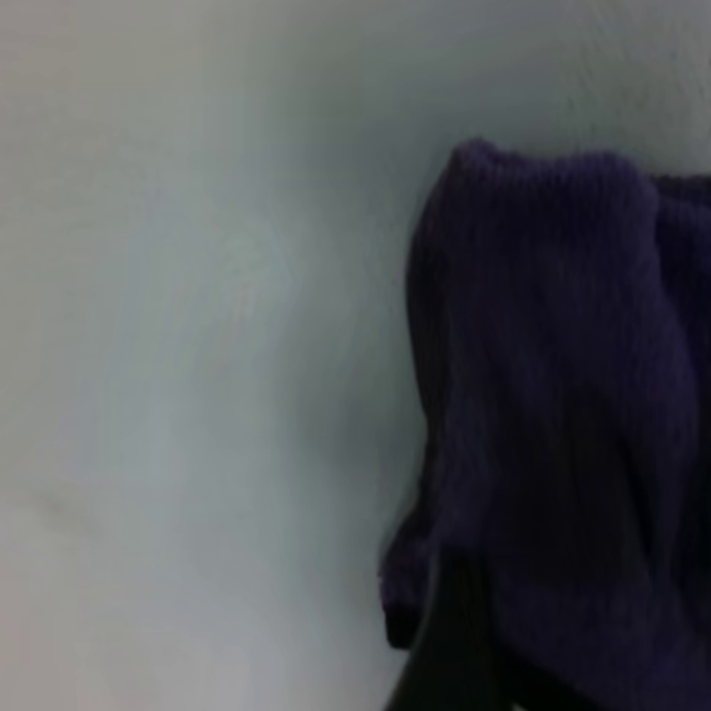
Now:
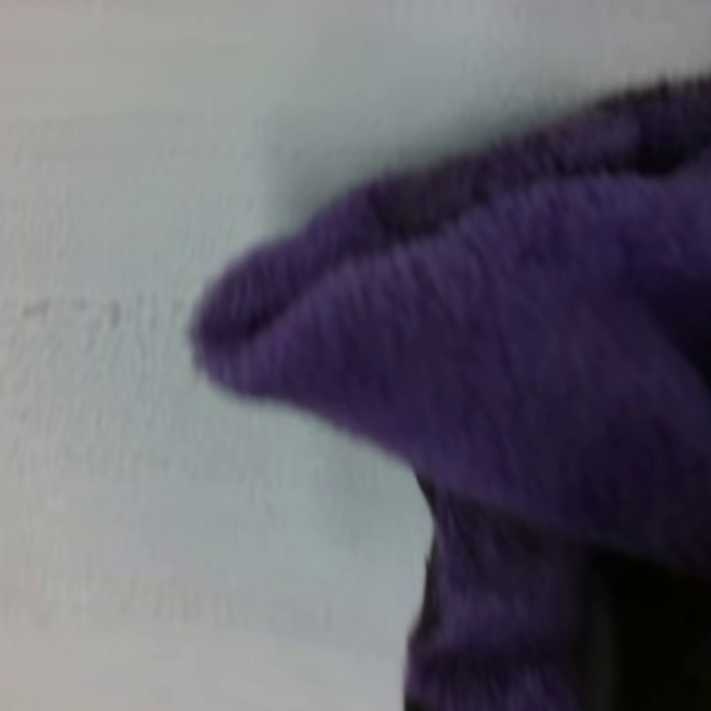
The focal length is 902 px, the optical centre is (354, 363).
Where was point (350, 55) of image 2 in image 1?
out of view
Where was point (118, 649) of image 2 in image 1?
out of view
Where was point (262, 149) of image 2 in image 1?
out of view
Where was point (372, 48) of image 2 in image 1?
out of view
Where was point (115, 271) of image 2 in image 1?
out of view
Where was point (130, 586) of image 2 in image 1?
out of view
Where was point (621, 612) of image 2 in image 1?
on the gripper
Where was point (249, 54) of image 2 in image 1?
out of view
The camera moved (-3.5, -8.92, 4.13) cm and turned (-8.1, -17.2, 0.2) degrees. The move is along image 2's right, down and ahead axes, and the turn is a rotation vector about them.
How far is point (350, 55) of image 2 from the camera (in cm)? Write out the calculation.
In image 1: out of view, so can't triangulate
Depth by eye ≈ 12.7 cm
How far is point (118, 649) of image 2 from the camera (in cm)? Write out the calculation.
In image 1: out of view, so can't triangulate
Depth by eye ≈ 17.2 cm
